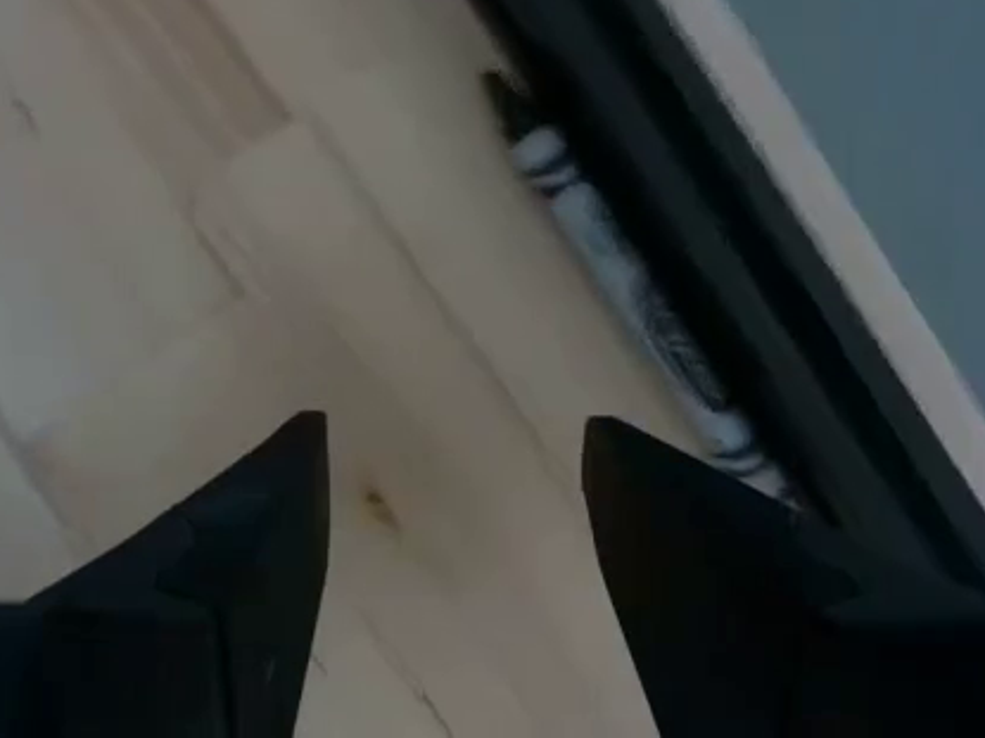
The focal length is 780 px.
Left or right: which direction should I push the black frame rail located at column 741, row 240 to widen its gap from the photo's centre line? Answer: right
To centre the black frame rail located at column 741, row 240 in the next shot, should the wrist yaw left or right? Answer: right
